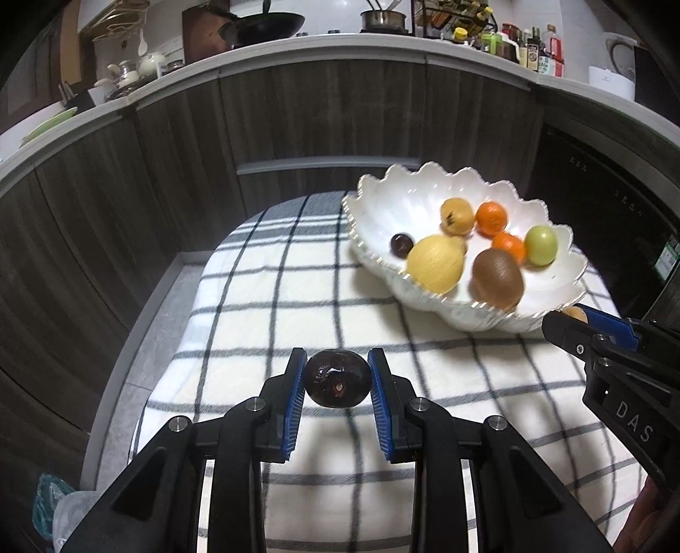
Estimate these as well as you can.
**How far away from the viewer does the dark round fruit near <337, 380> sit, in m?**
0.100

**ok so pixel <486, 202> and pixel <353, 65>, which one is further away from the camera in this shot**
pixel <353, 65>

**Pixel <329, 157> is how far from the camera, in m?**
0.724

**Can you tell if the checked cloth near <264, 298> is more than 0.5 metres away from the camera?**
no

